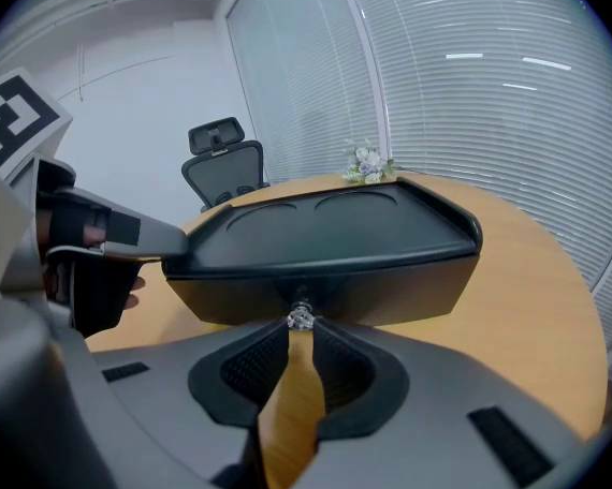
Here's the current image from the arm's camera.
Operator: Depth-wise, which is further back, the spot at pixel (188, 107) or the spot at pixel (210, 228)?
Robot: The spot at pixel (188, 107)
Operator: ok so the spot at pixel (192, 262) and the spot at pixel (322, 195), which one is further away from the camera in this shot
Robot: The spot at pixel (322, 195)
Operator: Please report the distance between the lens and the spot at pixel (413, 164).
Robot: 54.5 centimeters
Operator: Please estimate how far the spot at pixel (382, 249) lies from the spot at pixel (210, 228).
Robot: 17.0 centimeters
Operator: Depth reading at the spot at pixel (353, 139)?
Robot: 68.0 centimeters
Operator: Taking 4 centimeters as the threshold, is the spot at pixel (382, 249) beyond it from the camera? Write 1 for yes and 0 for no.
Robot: 1
